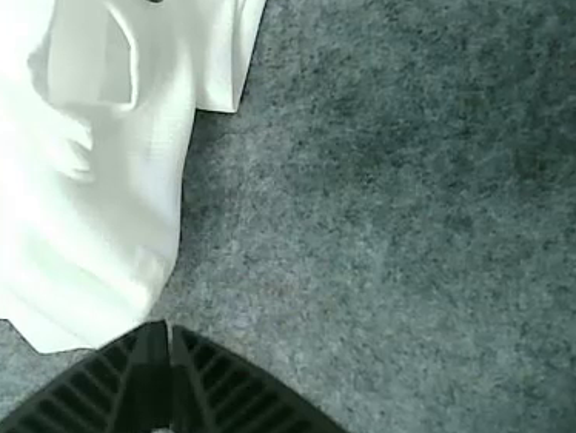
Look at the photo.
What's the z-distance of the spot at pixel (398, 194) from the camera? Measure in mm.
201 mm
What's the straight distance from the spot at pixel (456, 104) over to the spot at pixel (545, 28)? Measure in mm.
29 mm
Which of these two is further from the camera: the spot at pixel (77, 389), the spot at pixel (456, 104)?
The spot at pixel (456, 104)
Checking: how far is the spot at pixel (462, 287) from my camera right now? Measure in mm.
204 mm
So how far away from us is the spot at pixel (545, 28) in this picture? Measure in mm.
195 mm
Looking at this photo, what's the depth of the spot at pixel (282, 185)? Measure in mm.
201 mm
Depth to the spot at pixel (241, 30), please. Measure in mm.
191 mm
